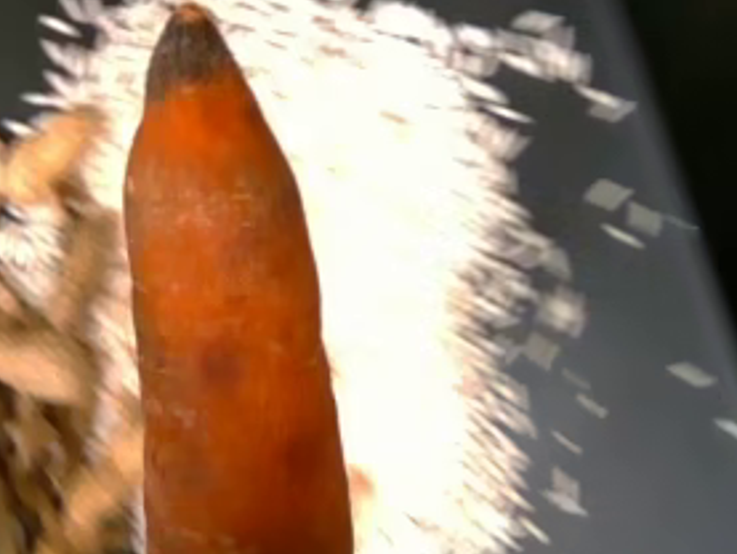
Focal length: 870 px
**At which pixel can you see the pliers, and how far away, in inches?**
not found

